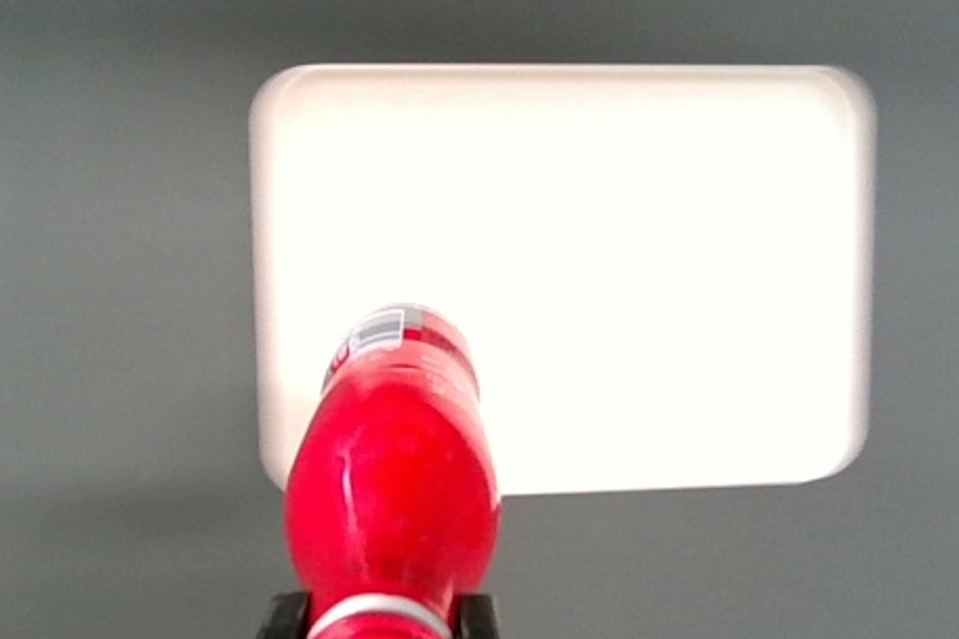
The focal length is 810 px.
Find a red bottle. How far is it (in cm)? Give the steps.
Location: (390, 490)
Endpoints: (295, 563), (488, 563)
Apparent size = 488 − 295 = 193 px
True size ≈ 4.0 cm
Distance from the camera = focal length × true size / apparent size = 810 × 4.0 / 193 = 16.8 cm
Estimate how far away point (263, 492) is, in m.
0.511
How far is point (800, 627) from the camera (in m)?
0.553
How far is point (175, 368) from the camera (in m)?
0.499
